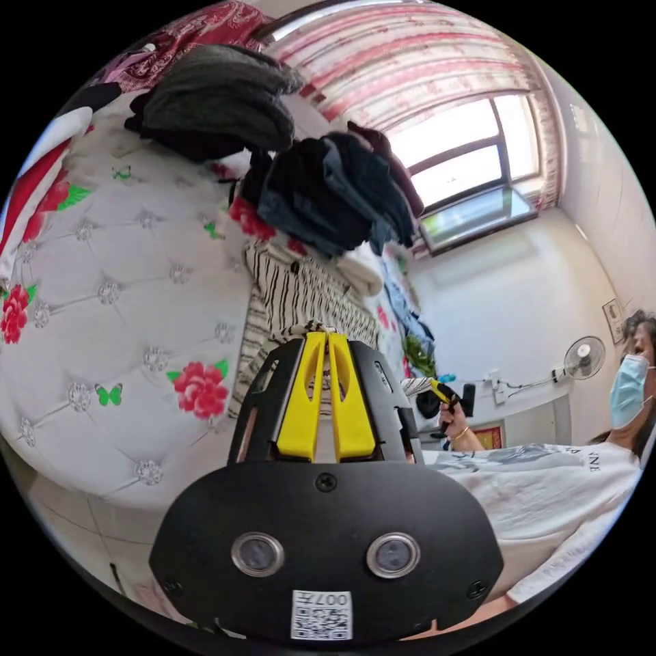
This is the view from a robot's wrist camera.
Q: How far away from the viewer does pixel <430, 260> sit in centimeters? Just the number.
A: 221.8
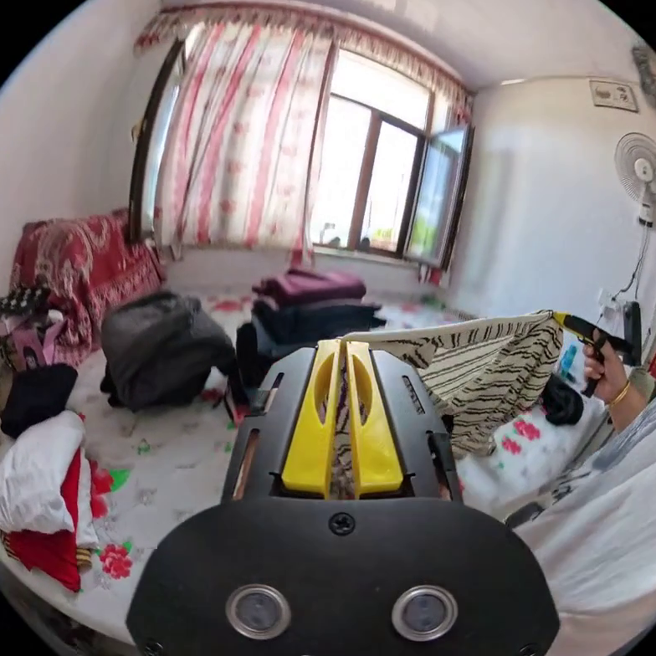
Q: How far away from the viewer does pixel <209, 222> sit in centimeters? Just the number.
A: 164.2
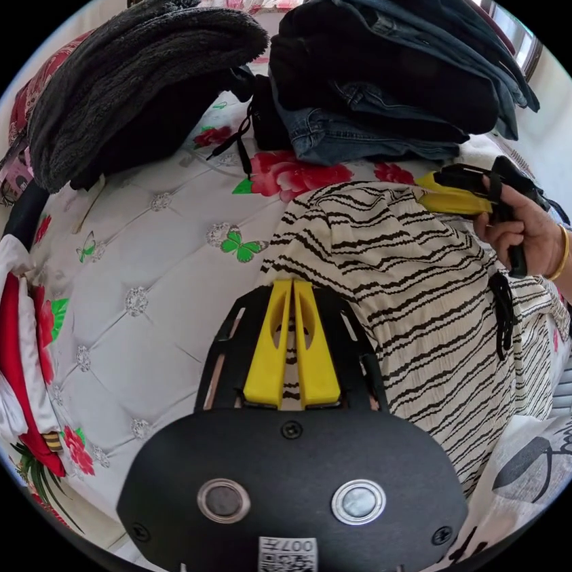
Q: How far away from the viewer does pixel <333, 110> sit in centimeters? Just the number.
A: 17.9
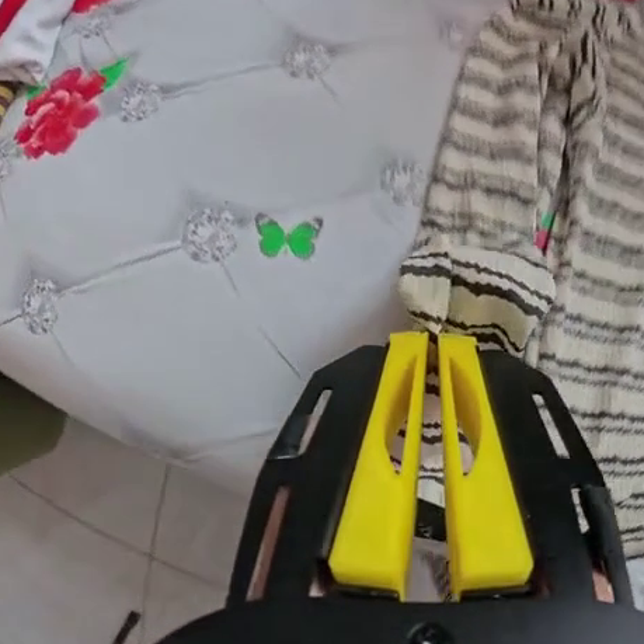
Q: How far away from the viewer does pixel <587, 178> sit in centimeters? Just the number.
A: 23.2
